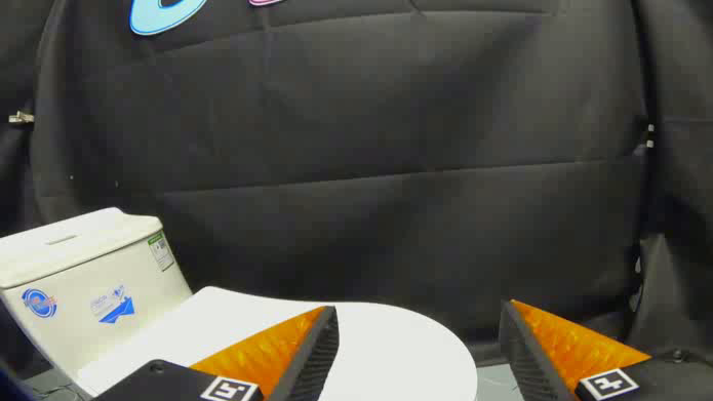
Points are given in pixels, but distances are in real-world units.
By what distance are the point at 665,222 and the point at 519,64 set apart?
597mm

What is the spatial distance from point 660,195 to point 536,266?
395mm

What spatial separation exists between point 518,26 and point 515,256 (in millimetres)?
624

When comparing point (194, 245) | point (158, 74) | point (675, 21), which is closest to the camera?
point (675, 21)

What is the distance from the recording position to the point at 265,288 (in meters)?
0.84

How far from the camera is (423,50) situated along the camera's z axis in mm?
611

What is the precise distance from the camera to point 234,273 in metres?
0.84

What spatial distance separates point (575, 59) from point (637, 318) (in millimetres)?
803

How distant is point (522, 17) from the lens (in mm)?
542

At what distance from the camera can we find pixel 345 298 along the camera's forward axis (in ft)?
2.70

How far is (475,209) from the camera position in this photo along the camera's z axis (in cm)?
70.7

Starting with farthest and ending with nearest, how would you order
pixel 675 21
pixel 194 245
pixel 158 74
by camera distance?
pixel 194 245 → pixel 158 74 → pixel 675 21

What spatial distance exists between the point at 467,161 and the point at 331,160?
294 mm

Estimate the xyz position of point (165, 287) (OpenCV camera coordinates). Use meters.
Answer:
(-0.346, 0.186, 0.494)

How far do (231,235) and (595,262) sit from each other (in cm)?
96.3

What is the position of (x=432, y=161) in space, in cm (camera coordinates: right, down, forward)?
(16.1, -9.5, 68.9)

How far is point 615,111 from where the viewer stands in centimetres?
56.4

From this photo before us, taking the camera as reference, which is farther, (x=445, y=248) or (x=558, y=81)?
(x=445, y=248)

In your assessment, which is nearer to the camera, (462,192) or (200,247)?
(462,192)

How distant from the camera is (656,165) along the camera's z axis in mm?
563

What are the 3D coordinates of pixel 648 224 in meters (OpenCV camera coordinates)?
(0.755, 0.107, 0.618)

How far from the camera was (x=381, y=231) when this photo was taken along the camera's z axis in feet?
2.47
